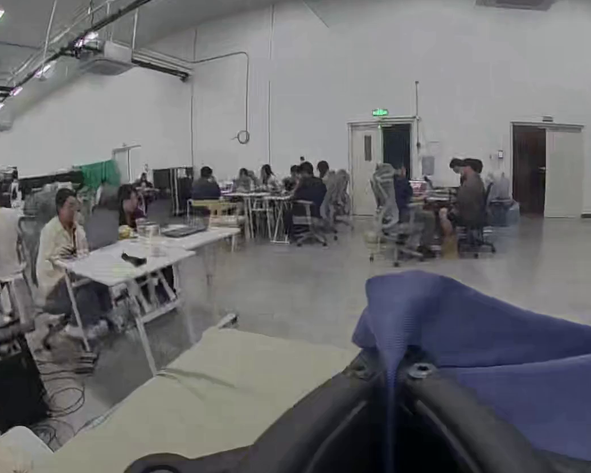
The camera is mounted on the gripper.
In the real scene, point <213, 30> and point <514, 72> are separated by 25.4 feet, point to point.
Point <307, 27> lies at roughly 21.8 feet from the camera.
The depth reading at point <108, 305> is 7.7 feet.
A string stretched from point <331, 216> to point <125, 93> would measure 29.1 feet.
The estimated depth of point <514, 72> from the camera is 16.4 feet.
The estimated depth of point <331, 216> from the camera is 16.1 feet.
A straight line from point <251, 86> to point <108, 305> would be 21.9 feet long.
